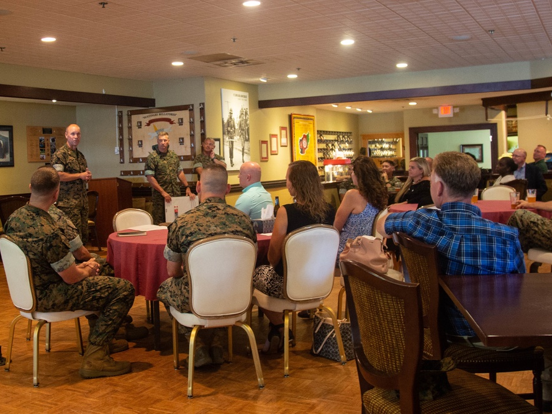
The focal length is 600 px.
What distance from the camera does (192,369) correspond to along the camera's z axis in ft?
12.2

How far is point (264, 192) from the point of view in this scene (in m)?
5.07

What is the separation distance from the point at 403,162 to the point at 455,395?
722 inches

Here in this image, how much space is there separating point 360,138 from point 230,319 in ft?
57.5

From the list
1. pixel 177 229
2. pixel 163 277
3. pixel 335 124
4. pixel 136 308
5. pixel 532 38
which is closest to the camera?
pixel 177 229

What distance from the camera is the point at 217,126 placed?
11.5m

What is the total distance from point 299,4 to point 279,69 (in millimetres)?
4432

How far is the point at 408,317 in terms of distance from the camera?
1.68 metres

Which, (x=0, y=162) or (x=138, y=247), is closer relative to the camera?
(x=138, y=247)

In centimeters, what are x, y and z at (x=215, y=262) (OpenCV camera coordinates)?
(-36, 33, 360)

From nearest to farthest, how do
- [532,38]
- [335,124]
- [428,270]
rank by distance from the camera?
[428,270] < [532,38] < [335,124]

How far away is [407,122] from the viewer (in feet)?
62.4

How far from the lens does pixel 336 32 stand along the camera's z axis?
25.5 ft

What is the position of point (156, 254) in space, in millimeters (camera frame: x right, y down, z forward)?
(-873, 348, 4364)

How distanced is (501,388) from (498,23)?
6707 millimetres

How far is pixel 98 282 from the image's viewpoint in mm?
4099

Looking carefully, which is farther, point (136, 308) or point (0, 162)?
point (0, 162)

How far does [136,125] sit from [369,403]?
1032cm

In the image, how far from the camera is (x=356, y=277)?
6.21ft

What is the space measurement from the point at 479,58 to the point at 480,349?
29.3ft

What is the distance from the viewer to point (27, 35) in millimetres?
7108

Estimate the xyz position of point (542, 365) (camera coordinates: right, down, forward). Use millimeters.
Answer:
(1099, 654, 2509)
